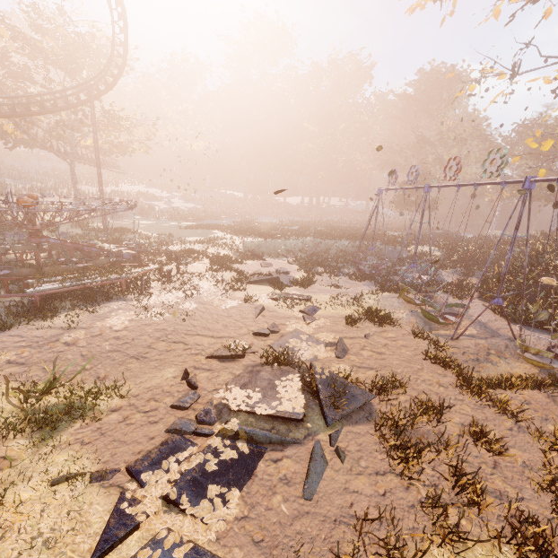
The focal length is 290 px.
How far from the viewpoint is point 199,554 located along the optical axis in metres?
4.11

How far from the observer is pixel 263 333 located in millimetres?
10719

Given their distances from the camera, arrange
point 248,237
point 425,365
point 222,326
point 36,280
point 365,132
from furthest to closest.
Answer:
point 365,132, point 248,237, point 36,280, point 222,326, point 425,365

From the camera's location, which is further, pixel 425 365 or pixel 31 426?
pixel 425 365

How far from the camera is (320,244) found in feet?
99.0

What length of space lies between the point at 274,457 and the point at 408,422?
3375 mm

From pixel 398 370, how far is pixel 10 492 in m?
9.22

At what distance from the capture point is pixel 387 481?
537 centimetres

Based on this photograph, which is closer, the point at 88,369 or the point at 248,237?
the point at 88,369

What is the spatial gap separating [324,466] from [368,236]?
105 feet

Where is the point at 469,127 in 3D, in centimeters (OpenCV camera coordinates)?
(3281, -2602, 4918)

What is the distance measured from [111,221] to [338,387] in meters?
37.2

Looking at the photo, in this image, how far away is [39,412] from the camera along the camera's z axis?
623 centimetres

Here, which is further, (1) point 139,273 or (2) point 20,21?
(2) point 20,21

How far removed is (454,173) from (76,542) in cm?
1712

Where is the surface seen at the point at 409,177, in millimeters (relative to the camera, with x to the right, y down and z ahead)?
(7938, -6191, 17398)

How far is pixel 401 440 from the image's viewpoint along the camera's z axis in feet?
20.7

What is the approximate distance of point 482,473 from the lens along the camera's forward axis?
5339mm

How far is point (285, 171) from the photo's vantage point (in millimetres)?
68192

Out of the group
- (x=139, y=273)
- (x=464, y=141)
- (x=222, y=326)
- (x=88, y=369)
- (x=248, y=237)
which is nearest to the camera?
(x=88, y=369)

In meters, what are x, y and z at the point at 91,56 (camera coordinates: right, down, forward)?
(-19.64, -23.20, 30.26)

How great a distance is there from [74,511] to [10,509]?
84 centimetres

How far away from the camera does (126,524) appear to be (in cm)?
439
